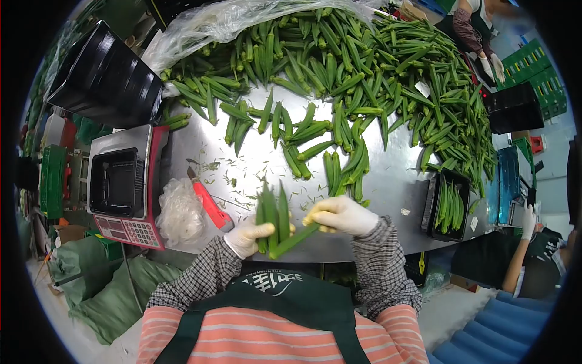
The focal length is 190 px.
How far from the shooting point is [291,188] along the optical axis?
1.463 feet

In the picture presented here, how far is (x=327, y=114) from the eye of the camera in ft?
1.569

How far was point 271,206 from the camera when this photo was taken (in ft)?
1.092

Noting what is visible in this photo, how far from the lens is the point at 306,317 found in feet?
0.621

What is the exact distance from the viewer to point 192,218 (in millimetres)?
379

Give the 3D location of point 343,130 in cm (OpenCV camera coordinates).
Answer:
(11.7, -13.5, 45.1)

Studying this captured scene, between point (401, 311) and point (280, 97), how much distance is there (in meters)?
0.563

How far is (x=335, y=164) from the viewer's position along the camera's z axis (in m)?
0.445

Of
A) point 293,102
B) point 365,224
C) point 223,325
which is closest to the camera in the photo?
point 223,325

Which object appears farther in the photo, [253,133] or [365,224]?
[253,133]

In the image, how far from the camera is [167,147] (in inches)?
16.07

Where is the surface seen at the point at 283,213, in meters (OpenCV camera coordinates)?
(-0.026, 0.056, 0.345)

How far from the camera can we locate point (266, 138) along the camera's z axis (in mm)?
450

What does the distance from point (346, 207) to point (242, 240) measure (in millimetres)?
188

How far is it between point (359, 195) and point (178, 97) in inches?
22.53

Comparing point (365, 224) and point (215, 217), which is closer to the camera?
point (365, 224)

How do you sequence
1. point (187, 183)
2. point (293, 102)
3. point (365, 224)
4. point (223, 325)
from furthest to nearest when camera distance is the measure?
point (293, 102), point (187, 183), point (365, 224), point (223, 325)

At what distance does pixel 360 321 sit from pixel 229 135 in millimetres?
457

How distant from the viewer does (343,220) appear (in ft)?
0.936

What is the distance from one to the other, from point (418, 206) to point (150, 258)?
6.043ft

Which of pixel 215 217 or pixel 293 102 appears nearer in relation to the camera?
pixel 215 217

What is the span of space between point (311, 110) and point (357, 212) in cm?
28.8

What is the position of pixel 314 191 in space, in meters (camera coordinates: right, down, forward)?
(0.041, 0.020, 0.447)
